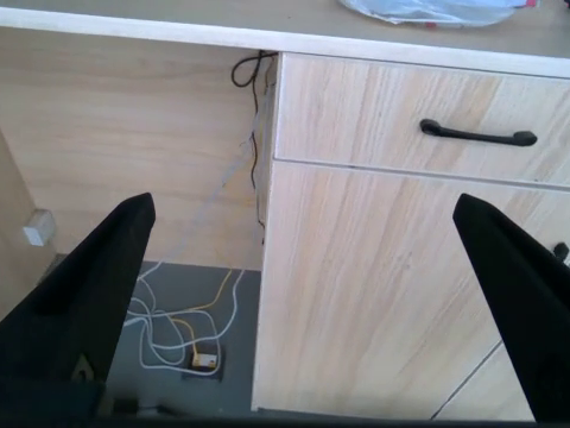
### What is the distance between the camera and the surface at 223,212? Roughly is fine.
44 inches

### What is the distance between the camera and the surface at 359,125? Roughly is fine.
17 inches

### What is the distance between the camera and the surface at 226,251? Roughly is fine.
48 inches

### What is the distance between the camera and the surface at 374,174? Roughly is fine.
18 inches

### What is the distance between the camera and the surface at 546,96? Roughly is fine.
16 inches

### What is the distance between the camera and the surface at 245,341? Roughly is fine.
43 inches

